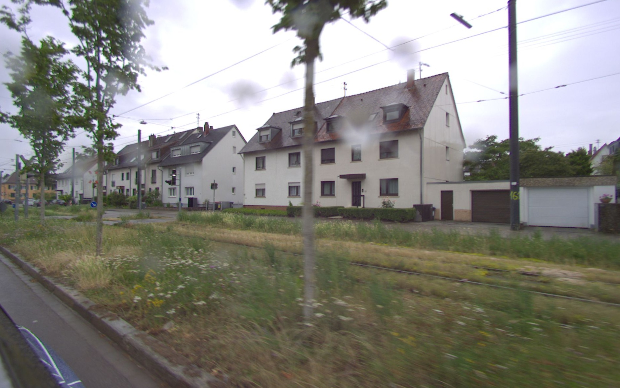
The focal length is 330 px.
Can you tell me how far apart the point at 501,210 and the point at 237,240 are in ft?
56.1

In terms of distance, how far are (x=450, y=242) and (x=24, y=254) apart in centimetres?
1164

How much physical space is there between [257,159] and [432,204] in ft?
61.1

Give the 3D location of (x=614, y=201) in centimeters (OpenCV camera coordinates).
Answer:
(1451, 34, 1570)

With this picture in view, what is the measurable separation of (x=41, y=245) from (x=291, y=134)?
25.5m

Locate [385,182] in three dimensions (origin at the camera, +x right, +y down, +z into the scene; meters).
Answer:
(5.80, -0.87, 25.20)

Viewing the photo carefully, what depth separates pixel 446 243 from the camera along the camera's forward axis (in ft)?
33.3

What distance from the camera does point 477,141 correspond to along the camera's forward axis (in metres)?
30.8

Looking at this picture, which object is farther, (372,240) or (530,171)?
(530,171)

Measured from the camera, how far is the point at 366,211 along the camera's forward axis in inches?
865

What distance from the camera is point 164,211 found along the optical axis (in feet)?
135

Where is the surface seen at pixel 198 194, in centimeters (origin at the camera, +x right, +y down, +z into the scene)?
(-1430, 9, 4150)

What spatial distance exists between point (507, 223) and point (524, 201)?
112 inches

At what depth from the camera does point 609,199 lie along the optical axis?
15.3 metres

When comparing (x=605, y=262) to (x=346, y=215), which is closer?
(x=605, y=262)

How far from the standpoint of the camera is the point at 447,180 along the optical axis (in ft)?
87.1

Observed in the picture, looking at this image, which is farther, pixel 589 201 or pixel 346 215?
pixel 346 215

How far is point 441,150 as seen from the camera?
84.0 ft

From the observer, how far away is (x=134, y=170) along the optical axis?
5371 cm

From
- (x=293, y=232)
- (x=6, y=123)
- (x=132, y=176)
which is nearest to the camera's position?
(x=6, y=123)

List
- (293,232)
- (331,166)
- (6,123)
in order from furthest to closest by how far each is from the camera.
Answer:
(331,166)
(293,232)
(6,123)

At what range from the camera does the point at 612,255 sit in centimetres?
772

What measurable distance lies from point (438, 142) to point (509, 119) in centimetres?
852
